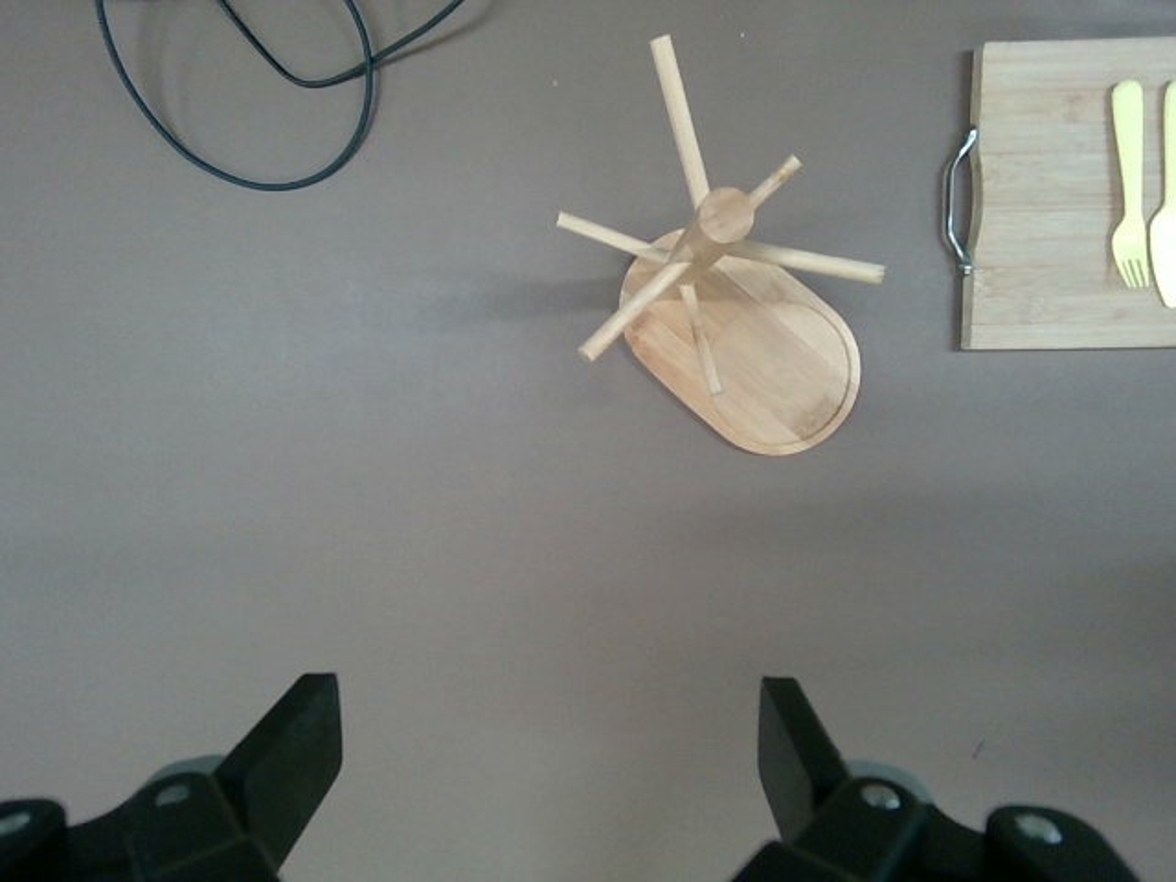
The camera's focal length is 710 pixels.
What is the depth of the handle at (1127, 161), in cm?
52.8
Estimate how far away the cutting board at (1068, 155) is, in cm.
55.0
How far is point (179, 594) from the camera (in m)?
0.630
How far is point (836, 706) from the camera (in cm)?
63.4
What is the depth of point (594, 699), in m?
0.637
